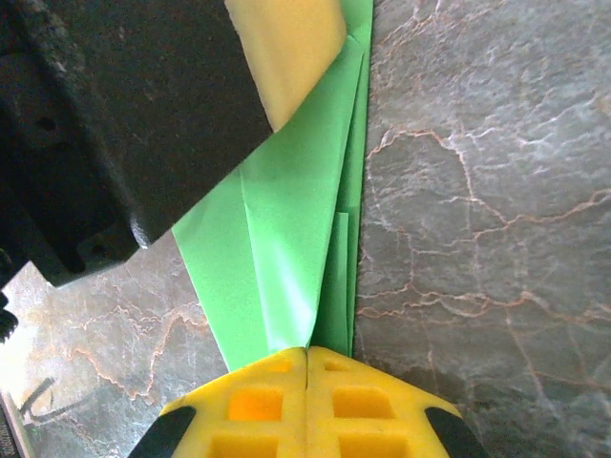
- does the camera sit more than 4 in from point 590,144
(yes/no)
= no
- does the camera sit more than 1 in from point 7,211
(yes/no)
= yes
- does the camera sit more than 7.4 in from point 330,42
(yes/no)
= no
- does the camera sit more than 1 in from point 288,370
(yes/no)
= yes
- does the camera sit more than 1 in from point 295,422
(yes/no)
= yes
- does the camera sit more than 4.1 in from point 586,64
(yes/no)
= no
